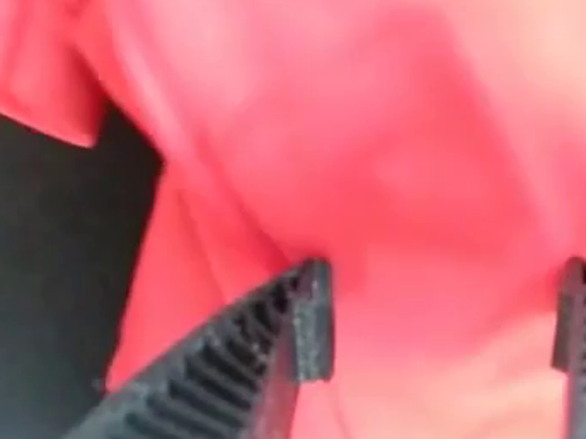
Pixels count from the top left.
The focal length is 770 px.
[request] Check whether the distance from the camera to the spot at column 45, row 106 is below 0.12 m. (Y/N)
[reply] N.
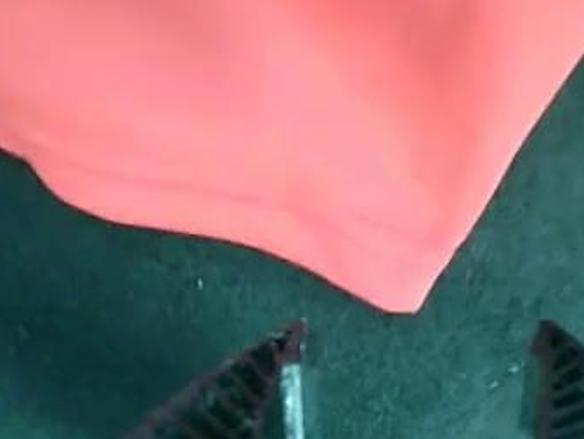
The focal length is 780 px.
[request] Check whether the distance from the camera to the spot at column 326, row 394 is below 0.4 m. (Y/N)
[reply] Y.
